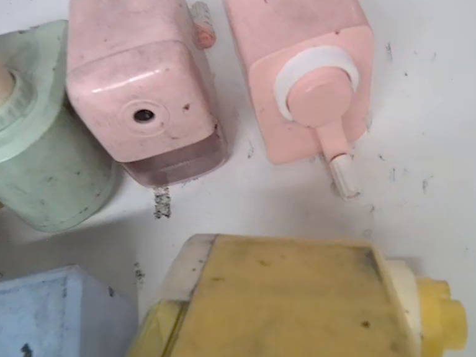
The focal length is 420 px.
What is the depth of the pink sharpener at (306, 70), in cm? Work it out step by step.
Physical size: about 5.3 cm
Opposite edges: (249, 87), (373, 52)
Size in the image = sqrt((373 - 249)^2 + (87 - 52)^2) = 129 px
Depth = focal length * physical size / size in the image = 420 * 5.3 / 129 = 17.3 cm
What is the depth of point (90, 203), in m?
0.22
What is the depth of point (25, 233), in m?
0.24
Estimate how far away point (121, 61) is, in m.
0.17
